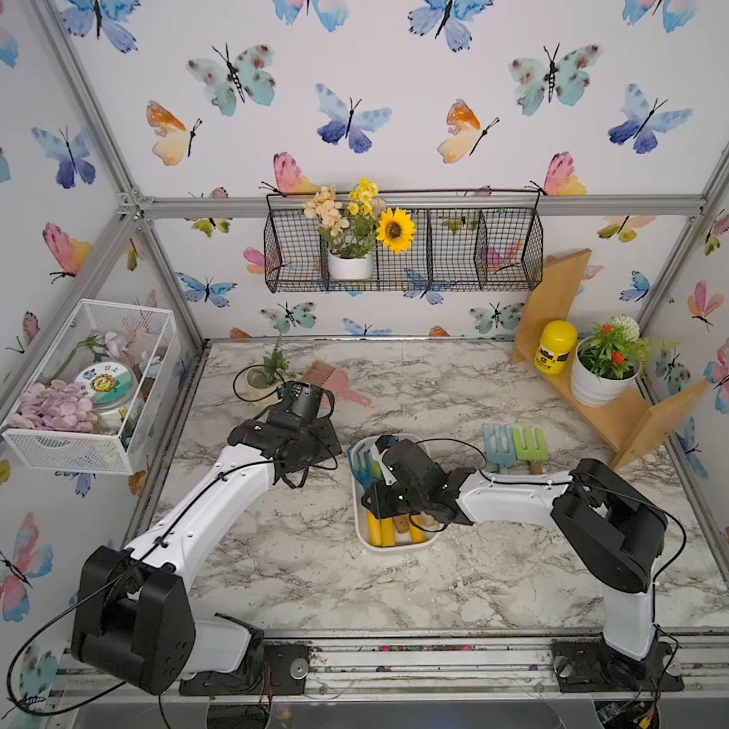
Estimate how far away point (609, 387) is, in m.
0.93
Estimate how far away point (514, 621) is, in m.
0.81
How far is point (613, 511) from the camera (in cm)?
54.5
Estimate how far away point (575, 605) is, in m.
0.82
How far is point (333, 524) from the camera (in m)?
0.92
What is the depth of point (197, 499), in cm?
49.3
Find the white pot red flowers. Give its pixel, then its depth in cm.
(607, 359), 88.5 cm
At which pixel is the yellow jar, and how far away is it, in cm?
(559, 336), 99.5 cm
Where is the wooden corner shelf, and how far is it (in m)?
(625, 429), 0.956 m
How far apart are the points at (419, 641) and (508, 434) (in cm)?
47.3
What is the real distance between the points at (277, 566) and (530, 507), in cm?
52.8
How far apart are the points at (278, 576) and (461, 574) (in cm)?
34.1
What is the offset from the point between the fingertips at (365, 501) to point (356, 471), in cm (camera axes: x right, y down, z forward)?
-1.8, -5.7, 1.5
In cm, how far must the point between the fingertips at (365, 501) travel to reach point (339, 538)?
8.8
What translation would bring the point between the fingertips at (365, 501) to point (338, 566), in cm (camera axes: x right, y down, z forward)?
-4.8, 11.3, -3.9
